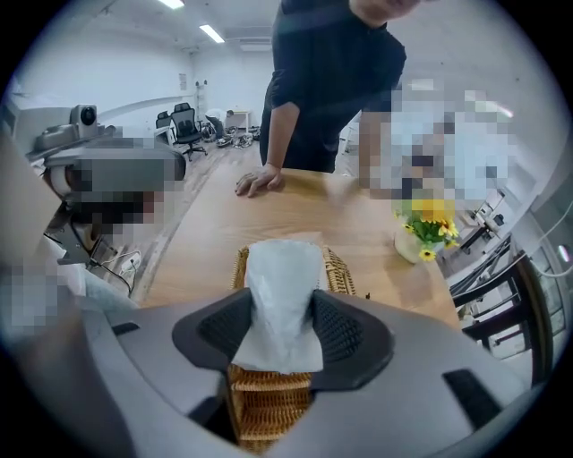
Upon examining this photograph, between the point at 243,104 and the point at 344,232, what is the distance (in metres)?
4.874

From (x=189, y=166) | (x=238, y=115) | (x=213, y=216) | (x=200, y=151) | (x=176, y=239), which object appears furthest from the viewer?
(x=238, y=115)

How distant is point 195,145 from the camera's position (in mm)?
2595

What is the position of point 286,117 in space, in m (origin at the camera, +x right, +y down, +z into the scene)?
(0.008, -0.335, 0.353)

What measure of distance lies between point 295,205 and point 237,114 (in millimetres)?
4552

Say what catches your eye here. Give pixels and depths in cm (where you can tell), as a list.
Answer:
- wicker holder [268,403]
- tissue [279,294]: 9.4 cm

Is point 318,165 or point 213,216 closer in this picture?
point 213,216

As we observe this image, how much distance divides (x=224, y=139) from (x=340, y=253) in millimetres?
3777

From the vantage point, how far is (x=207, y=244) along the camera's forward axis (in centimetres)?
28.4

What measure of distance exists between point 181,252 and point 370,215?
0.555m

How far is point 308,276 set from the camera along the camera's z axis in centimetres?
9.9

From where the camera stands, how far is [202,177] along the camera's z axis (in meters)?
1.858

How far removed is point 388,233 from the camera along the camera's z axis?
364 millimetres

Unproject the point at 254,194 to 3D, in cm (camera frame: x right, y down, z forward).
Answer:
(-9.5, -9.9, 42.0)

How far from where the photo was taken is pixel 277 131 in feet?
1.282

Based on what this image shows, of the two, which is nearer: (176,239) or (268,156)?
(176,239)

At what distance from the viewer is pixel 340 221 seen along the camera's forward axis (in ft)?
1.237

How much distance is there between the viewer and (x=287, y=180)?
499mm
